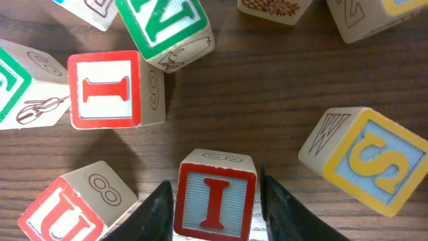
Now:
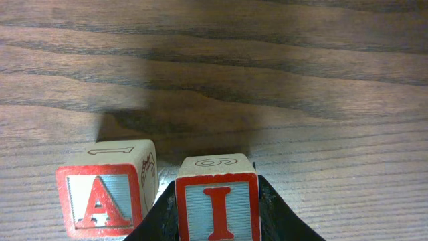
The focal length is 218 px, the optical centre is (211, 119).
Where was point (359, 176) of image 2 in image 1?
out of view
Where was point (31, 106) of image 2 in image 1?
out of view
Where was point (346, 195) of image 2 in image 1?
out of view
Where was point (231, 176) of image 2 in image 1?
moved
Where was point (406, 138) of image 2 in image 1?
out of view
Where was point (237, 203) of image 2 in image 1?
moved
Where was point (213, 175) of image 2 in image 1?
moved
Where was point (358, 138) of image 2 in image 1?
out of view
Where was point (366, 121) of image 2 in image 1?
out of view
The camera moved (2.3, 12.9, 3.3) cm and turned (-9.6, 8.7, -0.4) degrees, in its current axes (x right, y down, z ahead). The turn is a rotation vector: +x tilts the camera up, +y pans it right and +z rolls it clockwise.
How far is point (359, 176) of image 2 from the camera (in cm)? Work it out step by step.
Match in image 1: out of view, so can't triangulate
Depth ≈ 11.7 cm
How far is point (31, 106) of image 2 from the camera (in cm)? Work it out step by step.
Match in image 1: out of view, so can't triangulate
Depth ≈ 10.2 cm
